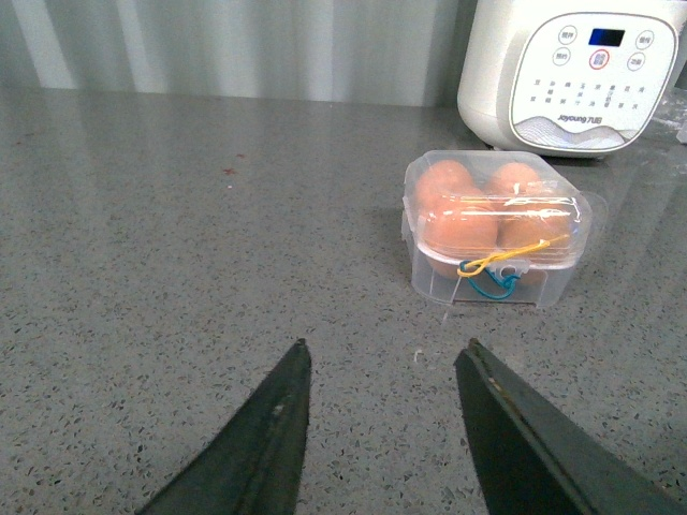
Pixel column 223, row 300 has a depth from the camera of 25.3 centimetres.
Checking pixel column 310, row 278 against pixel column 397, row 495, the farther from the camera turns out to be pixel column 310, row 278.
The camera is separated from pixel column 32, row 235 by 31.1 centimetres.
